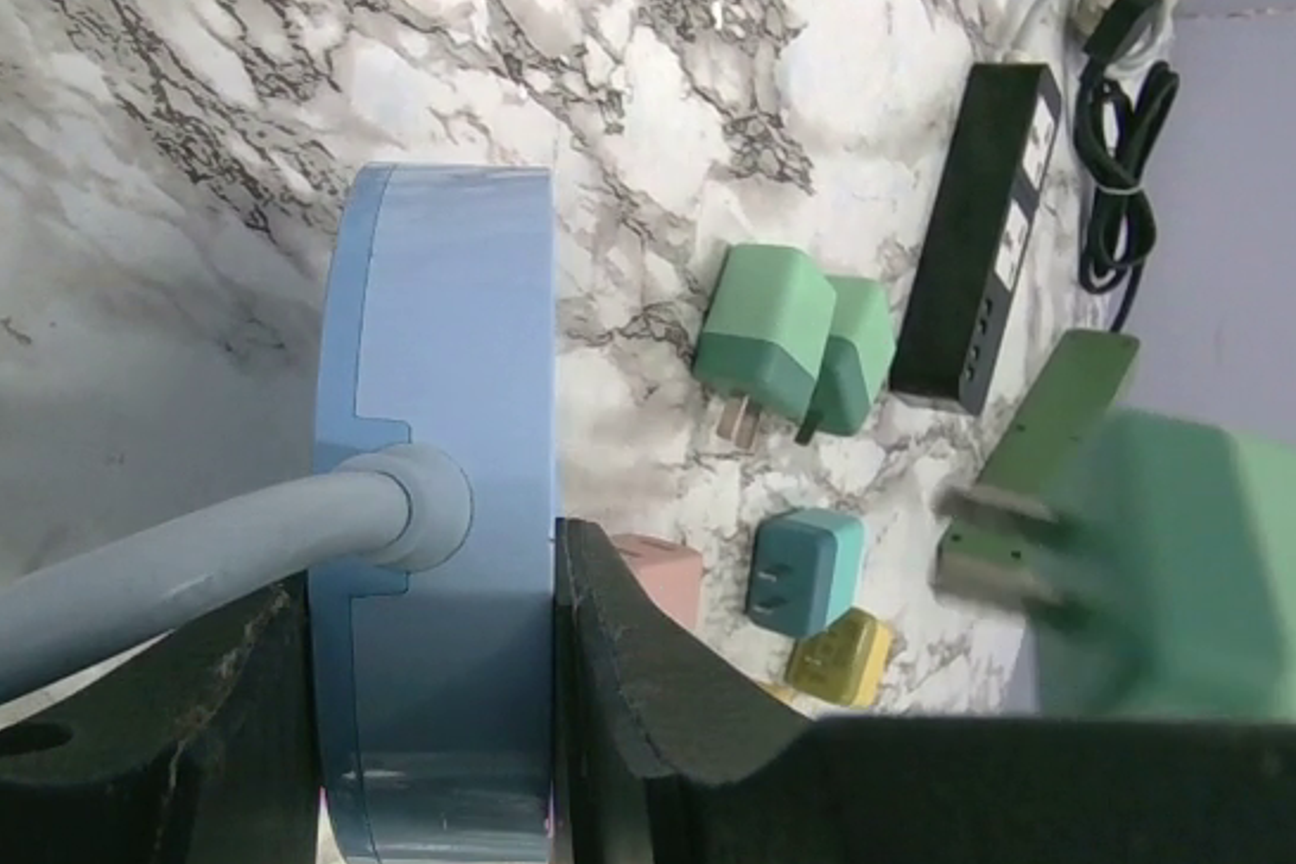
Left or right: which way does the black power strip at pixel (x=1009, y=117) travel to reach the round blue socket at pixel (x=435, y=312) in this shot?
Left.
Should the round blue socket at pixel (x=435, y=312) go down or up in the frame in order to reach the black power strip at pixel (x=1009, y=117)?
Up.
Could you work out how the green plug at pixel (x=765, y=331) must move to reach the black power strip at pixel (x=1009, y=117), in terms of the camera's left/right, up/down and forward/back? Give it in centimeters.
Right by 14.7 centimetres, then up by 10.7 centimetres, then forward by 14.2 centimetres.
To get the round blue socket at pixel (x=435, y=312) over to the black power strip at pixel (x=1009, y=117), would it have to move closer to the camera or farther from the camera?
Farther.
